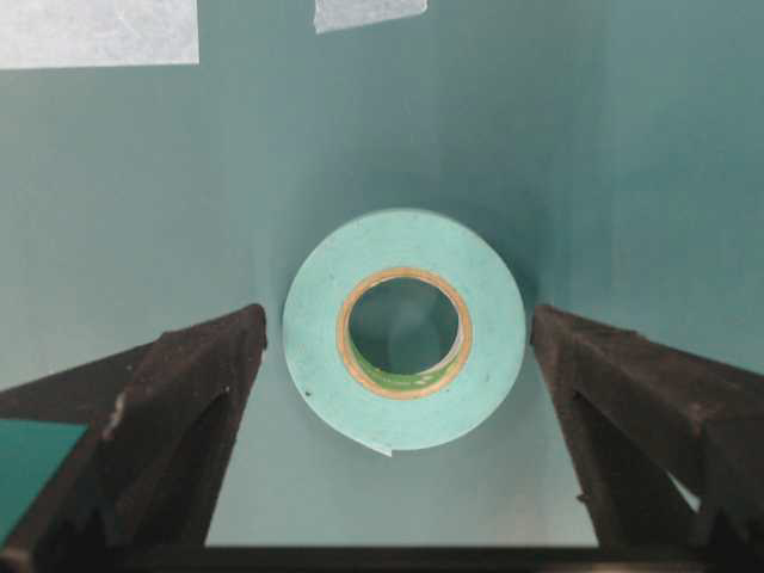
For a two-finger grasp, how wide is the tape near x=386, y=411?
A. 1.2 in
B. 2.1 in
B
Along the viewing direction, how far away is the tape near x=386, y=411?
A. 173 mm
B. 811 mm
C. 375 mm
A
